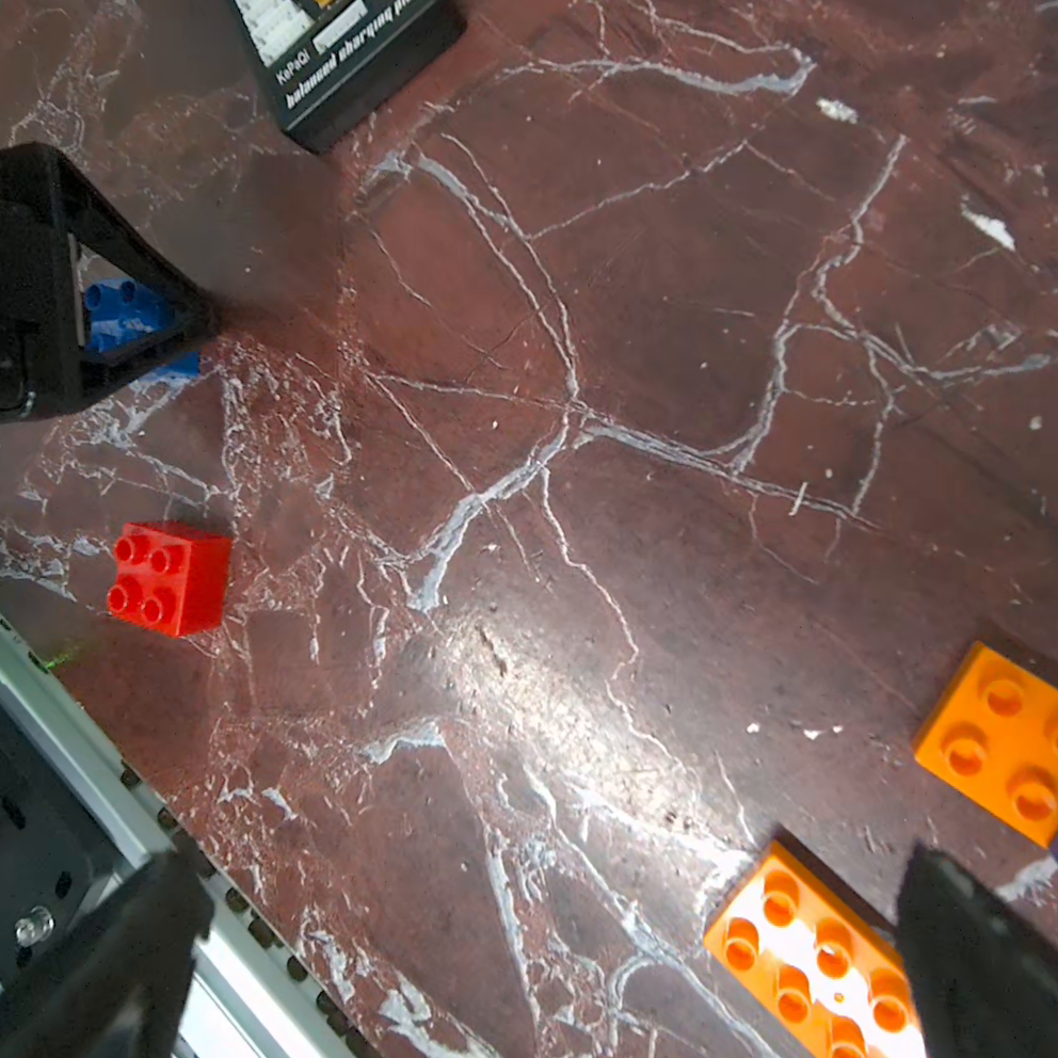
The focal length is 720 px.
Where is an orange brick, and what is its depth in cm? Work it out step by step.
Location: (1012, 739)
Edge pixels: (975, 801), (1051, 686)
Size in the image = sqrt((1051 - 975)**2 + (801 - 686)**2) = 138 px
Physical size ~ 3.1 cm
Depth = focal length * physical size / size in the image = 720 * 3.1 / 138 = 16.2 cm
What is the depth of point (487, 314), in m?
0.229
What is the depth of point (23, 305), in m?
0.178
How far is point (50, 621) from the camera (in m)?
0.291
